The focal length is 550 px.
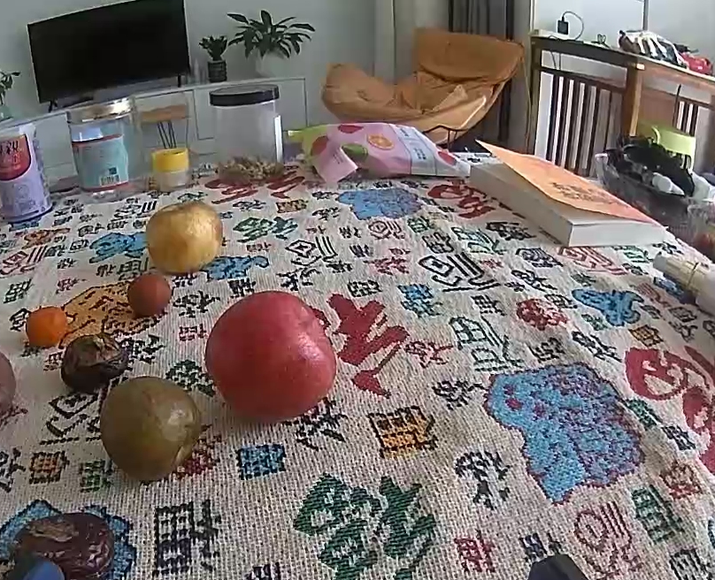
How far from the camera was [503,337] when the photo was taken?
1.187 feet

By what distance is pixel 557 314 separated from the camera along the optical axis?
0.39 metres

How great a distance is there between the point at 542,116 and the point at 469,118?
58.5cm

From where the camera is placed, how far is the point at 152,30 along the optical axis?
2611 mm

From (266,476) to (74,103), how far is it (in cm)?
307.7

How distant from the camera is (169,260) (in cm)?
42.1

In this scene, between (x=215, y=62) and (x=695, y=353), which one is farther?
(x=215, y=62)

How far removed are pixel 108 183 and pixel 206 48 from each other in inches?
98.26

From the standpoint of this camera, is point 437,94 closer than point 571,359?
No

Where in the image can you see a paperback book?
[564,197]

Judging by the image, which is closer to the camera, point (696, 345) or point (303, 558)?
point (303, 558)

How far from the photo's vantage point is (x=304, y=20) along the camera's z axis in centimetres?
282.8

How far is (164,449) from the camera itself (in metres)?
0.22

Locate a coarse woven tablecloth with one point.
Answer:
[373, 573]

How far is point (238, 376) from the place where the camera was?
9.90 inches

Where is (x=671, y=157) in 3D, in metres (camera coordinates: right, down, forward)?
(0.589, -0.275, 0.889)

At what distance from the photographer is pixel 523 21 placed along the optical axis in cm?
232.0

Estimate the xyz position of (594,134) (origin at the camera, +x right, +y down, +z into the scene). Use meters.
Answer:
(0.982, -0.679, 2.062)

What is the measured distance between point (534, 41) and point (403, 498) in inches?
100.40
